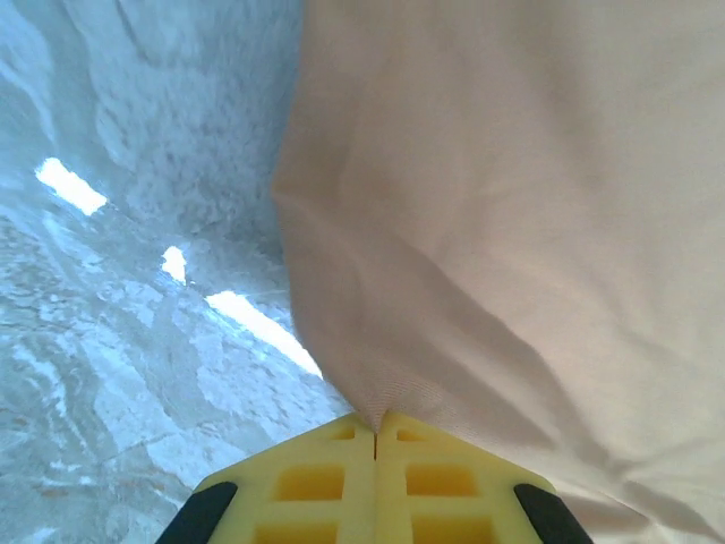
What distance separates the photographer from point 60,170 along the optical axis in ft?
0.302

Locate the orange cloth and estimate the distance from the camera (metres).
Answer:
(510, 227), 0.119 metres

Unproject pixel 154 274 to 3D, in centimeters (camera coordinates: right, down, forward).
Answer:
(-5.1, 0.1, 10.5)

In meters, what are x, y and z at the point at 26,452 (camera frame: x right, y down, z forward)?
(-0.093, 0.049, 0.120)

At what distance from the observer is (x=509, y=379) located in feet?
0.452

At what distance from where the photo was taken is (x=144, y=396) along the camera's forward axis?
0.119 meters

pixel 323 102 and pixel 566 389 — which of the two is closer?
pixel 323 102

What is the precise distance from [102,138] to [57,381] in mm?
64

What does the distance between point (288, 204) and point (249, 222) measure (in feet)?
0.033

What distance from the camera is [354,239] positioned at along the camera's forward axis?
0.362 ft

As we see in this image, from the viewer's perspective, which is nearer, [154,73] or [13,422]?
[154,73]

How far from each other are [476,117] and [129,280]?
91 millimetres

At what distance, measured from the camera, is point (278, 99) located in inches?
3.70

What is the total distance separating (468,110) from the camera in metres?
0.104

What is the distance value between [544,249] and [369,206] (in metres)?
0.052

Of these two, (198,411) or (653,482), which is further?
(653,482)

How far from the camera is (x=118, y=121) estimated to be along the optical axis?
9.0 cm

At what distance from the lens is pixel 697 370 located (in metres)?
0.150
